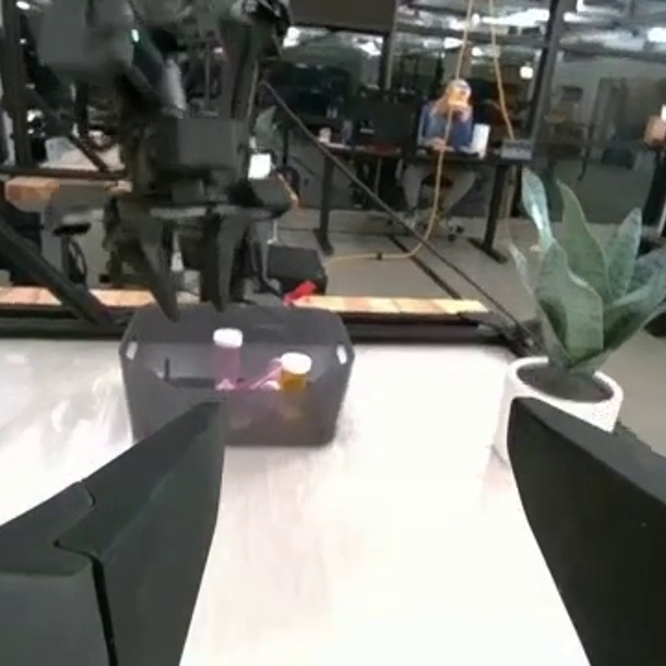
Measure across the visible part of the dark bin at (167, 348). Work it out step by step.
Physical size: about 17.9 cm
Opposite edges: (124, 371), (347, 378)
Apparent size = sqrt((347 - 124)^2 + (378 - 371)^2) = 223 px
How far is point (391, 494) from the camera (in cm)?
46.2
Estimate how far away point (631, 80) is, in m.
3.83
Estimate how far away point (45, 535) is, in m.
0.06
